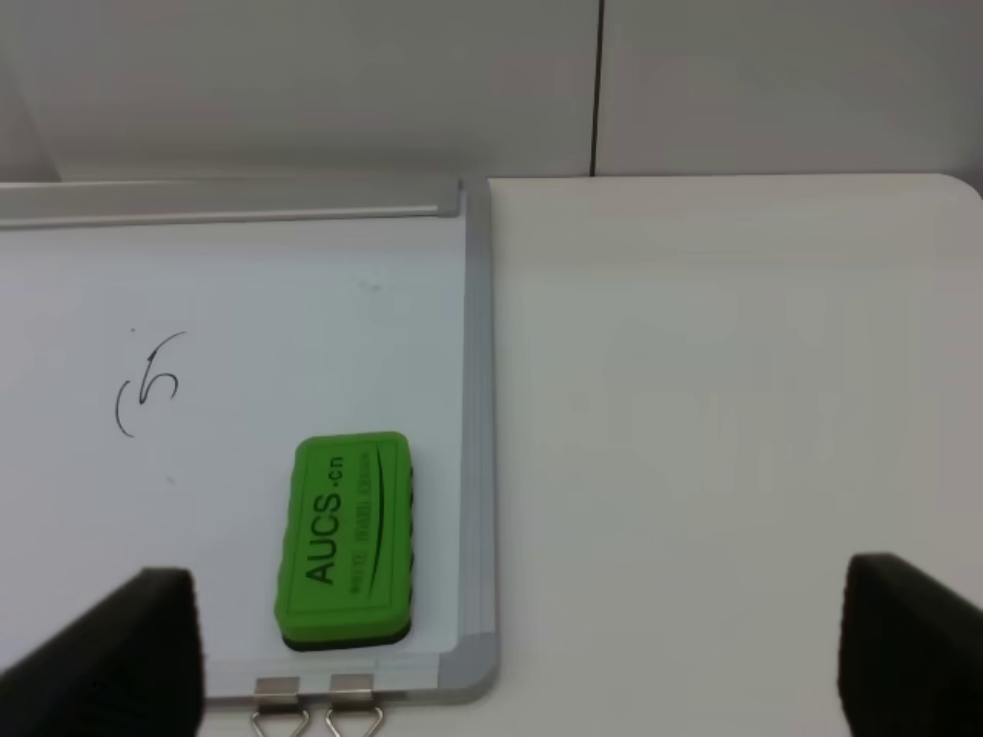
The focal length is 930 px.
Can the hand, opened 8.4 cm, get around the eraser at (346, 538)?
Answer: yes
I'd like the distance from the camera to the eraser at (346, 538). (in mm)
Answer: 424
